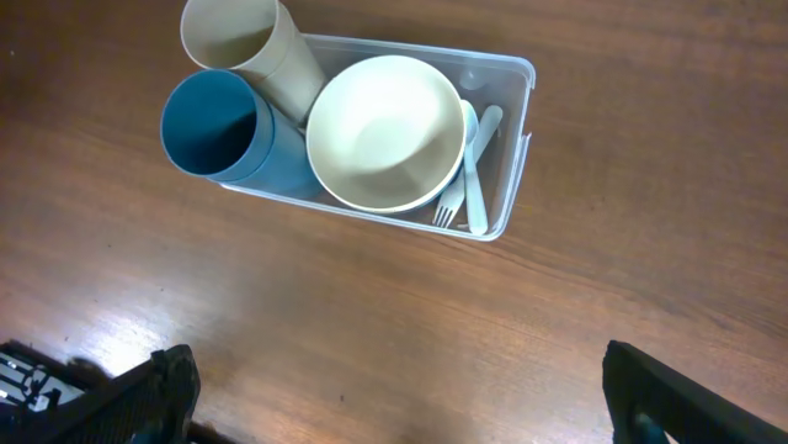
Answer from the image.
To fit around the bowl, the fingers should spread 169 millimetres.
